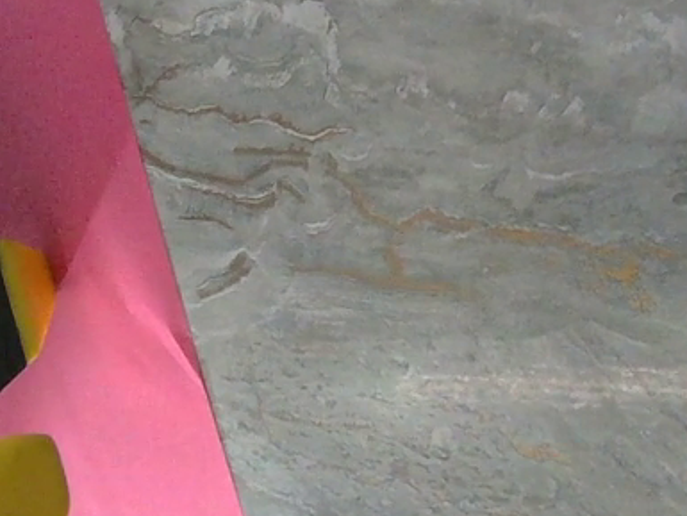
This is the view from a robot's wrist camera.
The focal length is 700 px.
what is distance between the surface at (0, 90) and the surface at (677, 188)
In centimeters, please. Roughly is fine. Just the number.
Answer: 19
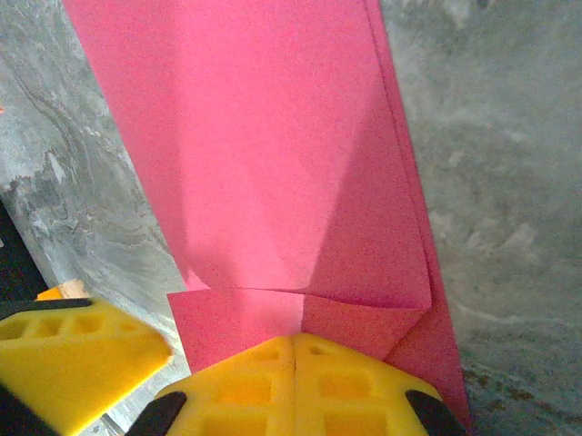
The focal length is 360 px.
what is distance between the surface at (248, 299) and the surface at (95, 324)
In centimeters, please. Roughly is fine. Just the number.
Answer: 8
